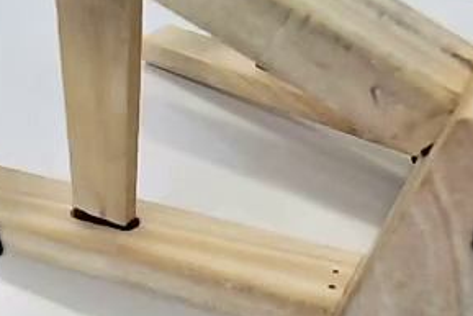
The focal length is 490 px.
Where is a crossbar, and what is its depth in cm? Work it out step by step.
Location: (102, 85)
Endpoints: (64, 92), (139, 92)
Size in pixels = 139 - 64 = 75 px
Real size ≈ 2.9 cm
Distance from the camera = focal length * real size / size in pixels = 490 * 2.9 / 75 = 18.9 cm
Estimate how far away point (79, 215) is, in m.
0.224
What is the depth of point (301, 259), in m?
0.210
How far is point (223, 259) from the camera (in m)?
0.208
